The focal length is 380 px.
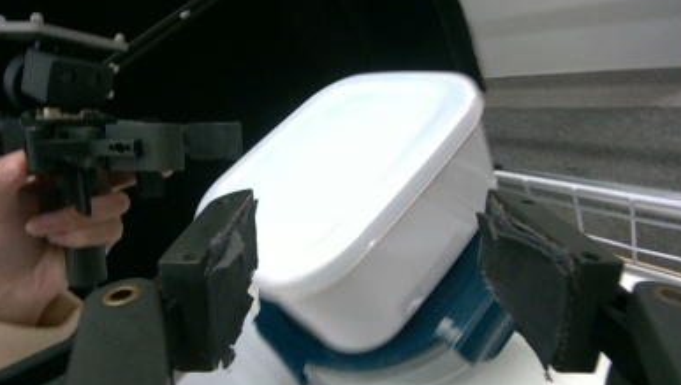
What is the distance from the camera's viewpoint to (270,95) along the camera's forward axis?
1226mm

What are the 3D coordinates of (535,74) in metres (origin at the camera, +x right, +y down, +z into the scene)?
(0.912, -0.551, 1.789)

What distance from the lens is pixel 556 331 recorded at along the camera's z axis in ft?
0.241

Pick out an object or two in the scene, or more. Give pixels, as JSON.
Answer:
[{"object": "white container", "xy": [361, 215]}, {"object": "teal lid", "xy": [458, 324]}]

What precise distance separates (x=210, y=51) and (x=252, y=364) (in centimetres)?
87.7

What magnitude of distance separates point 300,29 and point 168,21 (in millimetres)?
398

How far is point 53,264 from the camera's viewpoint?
289mm

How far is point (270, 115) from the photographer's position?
4.080 feet

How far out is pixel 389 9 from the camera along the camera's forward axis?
1281mm

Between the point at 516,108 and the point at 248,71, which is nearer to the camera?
the point at 248,71

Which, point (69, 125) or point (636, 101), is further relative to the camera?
point (636, 101)

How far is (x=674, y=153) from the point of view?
126.5 centimetres

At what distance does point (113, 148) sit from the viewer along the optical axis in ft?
0.666

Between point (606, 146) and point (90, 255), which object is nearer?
point (90, 255)

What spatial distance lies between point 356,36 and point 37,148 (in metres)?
1.241

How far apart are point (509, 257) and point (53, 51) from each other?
0.290 m

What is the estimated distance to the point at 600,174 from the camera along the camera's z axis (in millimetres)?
1345

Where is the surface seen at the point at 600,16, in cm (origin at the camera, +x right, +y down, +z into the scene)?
(97.5, -65.9, 143.4)
